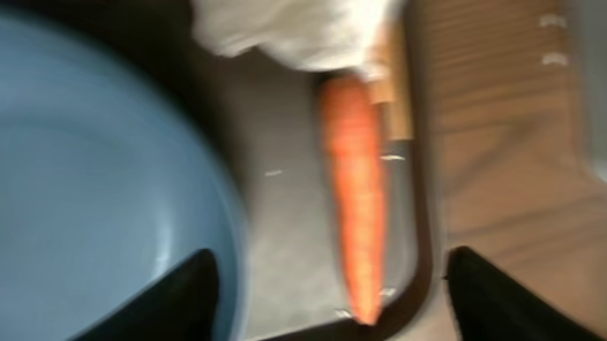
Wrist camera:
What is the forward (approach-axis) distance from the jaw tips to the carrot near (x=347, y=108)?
0.093 meters
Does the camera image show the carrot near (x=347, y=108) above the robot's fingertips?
yes
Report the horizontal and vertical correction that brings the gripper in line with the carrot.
0.007 meters right and 0.005 meters up
